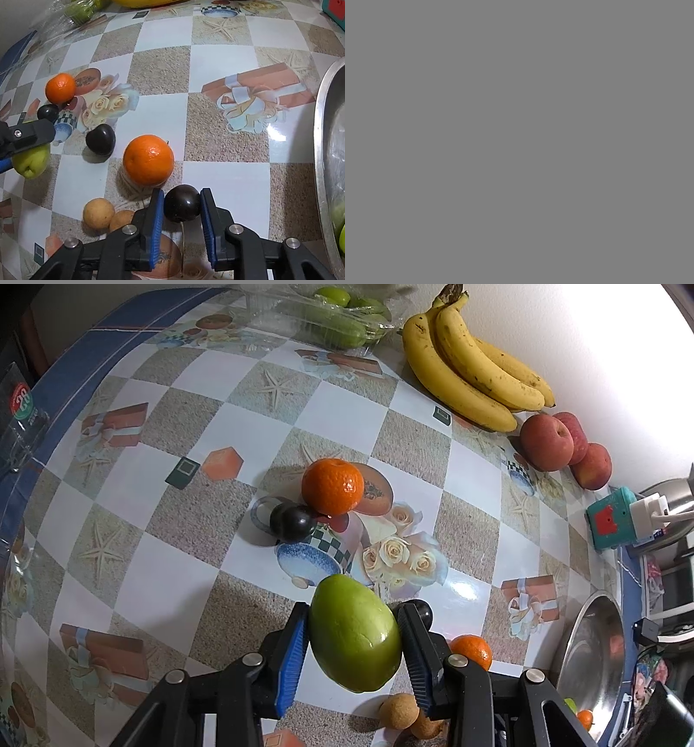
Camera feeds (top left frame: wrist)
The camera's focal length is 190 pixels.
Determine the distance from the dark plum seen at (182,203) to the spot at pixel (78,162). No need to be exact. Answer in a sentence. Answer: Measured point to point, the dark plum seen at (182,203) and the spot at pixel (78,162) are 12 cm apart.
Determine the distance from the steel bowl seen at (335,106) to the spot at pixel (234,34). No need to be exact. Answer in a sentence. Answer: Measured point to point, the steel bowl seen at (335,106) and the spot at pixel (234,34) are 13 cm apart.
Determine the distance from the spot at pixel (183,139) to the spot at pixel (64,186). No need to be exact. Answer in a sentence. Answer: Measured point to point, the spot at pixel (183,139) and the spot at pixel (64,186) are 13 cm apart.
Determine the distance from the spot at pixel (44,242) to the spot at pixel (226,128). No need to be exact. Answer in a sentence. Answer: Measured point to point, the spot at pixel (44,242) and the spot at pixel (226,128) are 22 cm apart.
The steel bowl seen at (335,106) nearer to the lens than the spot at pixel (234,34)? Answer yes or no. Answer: Yes
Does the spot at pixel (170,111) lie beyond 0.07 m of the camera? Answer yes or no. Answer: Yes
